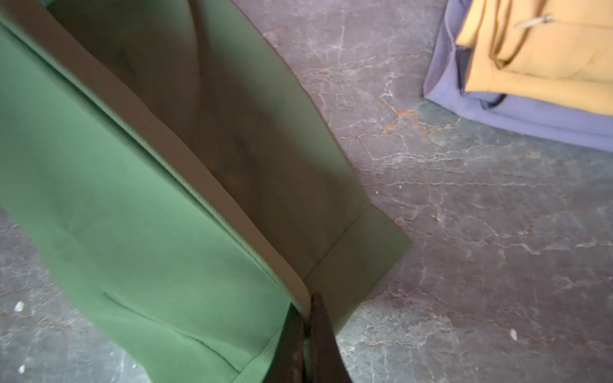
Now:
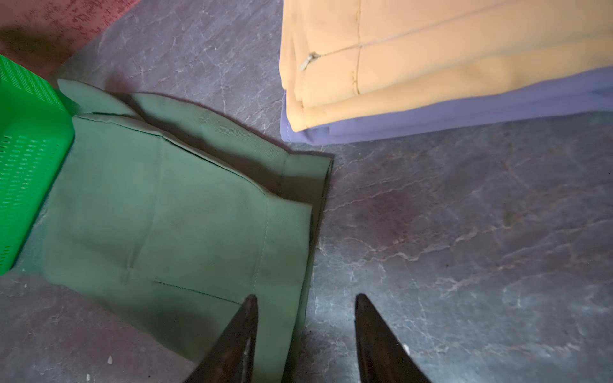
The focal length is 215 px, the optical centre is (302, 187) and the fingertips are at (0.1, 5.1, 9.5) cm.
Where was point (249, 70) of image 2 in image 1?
[384, 9]
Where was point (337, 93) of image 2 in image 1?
[558, 67]
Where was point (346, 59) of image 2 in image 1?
[594, 37]
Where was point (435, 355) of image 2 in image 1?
[541, 343]
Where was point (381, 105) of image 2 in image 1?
[578, 98]
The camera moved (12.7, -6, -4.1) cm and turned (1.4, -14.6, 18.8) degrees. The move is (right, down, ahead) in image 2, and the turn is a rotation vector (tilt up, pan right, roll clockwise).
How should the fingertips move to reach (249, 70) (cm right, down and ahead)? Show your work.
Same point in image 1: (384, 9)
Lens distortion: small
Without the rotation = (384, 9) rotated by (-1.4, 14.6, -18.8) degrees = (381, -27)
Disparity in x = 381 - 249 = 132 px
Pixels from centre = 381 - 302 = 79 px
Depth = (focal length * move right - pixels from centre * move ahead) / disparity = (215 * 12.7 - 79 * (-4.1)) / 132 = (2730.5 - (-323.9)) / 132 = 3054.4 / 132 = 23.1 cm
Right of the camera ~ -5.7 cm
Down from the camera ~ -11.7 cm
Offset = (right, down, depth) - fingertips = (-5.7, -11.7, 23.1) - (0.1, 5.1, 9.5) = (-5.8, -16.8, 13.6) cm
Between the fingers? no
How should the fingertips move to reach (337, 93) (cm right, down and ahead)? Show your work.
Same point in image 1: (558, 67)
Lens distortion: small
Without the rotation = (558, 67) rotated by (-1.4, 14.6, -18.8) degrees = (653, -93)
Disparity in x = 653 - 337 = 316 px
Pixels from centre = 653 - 302 = 351 px
Depth = (focal length * move right - pixels from centre * move ahead) / disparity = (215 * 12.7 - 351 * (-4.1)) / 316 = (2730.5 - (-1439.1)) / 316 = 4169.6 / 316 = 13.2 cm
Right of the camera ~ 2.1 cm
Down from the camera ~ -5.4 cm
Offset = (right, down, depth) - fingertips = (2.1, -5.4, 13.2) - (0.1, 5.1, 9.5) = (2.0, -10.5, 3.7) cm
Between the fingers? no
